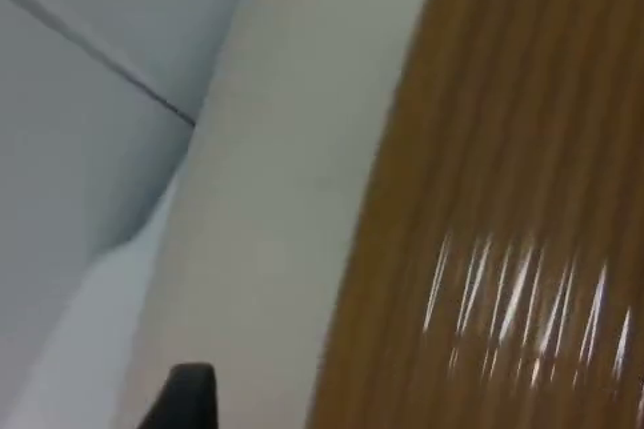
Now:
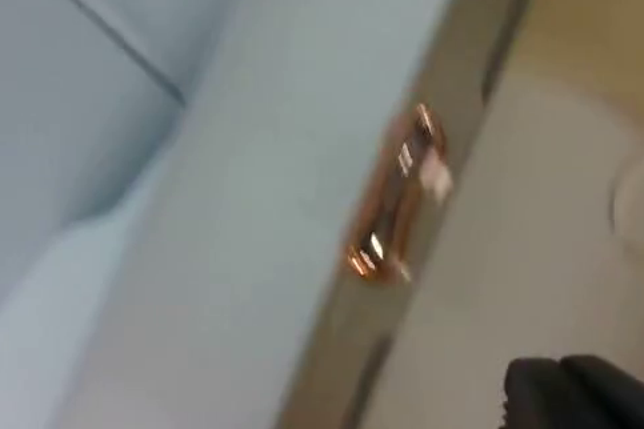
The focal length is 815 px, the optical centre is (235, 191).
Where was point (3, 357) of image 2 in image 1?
[55, 391]
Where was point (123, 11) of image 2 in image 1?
[127, 45]
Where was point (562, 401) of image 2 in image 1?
on the gripper
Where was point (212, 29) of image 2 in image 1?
[212, 52]
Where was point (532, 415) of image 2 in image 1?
on the gripper
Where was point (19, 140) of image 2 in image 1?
[45, 180]
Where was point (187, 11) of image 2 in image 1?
[186, 37]
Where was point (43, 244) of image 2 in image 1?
[79, 278]
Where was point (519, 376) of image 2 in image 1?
on the gripper
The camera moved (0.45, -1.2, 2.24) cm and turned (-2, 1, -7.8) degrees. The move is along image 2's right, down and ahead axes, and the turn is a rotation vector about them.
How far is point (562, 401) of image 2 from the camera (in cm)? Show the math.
In image 1: it moves with the camera, so can't triangulate
Depth ≈ 10.1 cm
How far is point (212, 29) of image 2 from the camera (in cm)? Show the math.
In image 1: (212, 52)
Lens distortion: small
Corrected for the turn = (212, 52) rotated by (2, -1, 7.8) degrees = (219, 20)
Disparity in y = 20 - 29 = -9 px, too small to triangulate
Depth ≈ 60.4 cm
